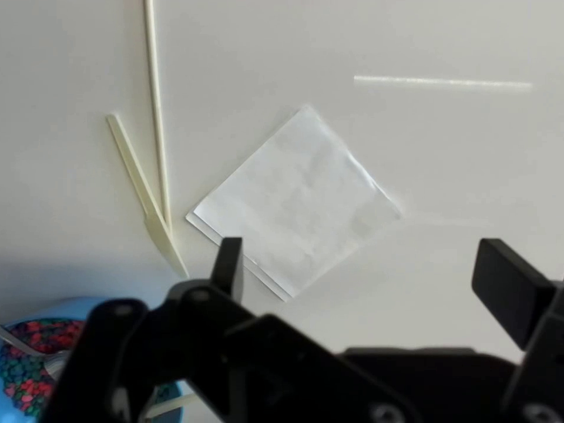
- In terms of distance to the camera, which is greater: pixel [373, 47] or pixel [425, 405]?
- Pixel [373, 47]
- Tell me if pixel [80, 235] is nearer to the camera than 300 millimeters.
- Nope
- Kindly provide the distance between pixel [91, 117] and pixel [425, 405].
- 312 millimeters
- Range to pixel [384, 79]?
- 315 millimeters
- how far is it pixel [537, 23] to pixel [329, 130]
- 159 millimeters
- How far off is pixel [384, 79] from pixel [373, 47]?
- 23 millimeters
